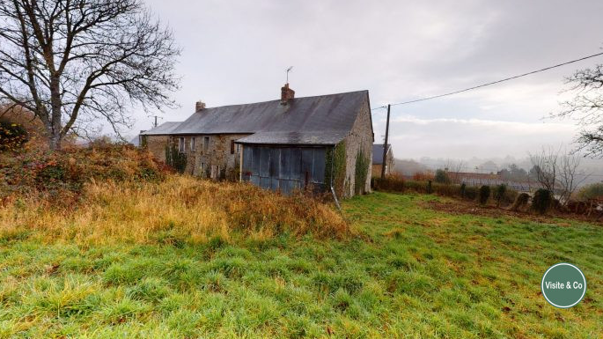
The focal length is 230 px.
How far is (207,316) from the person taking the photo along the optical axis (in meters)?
2.56

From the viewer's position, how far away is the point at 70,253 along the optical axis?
3.64 meters

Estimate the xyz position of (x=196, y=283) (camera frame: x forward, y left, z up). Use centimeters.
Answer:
(324, 146, -158)

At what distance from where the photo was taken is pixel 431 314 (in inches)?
120

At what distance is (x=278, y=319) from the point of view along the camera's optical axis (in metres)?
2.69

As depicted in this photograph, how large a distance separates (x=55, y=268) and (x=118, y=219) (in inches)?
76.2

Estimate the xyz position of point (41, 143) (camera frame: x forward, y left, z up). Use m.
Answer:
(11.13, 12.47, 1.24)

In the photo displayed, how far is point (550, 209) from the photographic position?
12.1 metres

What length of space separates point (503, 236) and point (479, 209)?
601cm

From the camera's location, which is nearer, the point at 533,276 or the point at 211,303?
the point at 211,303

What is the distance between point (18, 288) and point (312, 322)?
338 cm

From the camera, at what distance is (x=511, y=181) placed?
89.1 ft

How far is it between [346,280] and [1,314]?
12.8 ft

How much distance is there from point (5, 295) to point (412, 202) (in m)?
14.8

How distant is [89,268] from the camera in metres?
3.29

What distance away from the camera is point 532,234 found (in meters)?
7.80

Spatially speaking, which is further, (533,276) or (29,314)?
(533,276)

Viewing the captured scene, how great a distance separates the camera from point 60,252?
3647 millimetres

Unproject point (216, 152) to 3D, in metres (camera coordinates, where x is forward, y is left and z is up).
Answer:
(19.60, 7.23, 1.43)

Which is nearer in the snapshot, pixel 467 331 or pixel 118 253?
pixel 467 331

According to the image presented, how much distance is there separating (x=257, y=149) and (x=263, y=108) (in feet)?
21.9

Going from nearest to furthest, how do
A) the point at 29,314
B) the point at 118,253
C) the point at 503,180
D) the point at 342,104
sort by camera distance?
1. the point at 29,314
2. the point at 118,253
3. the point at 342,104
4. the point at 503,180

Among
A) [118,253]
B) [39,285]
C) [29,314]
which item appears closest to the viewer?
[29,314]
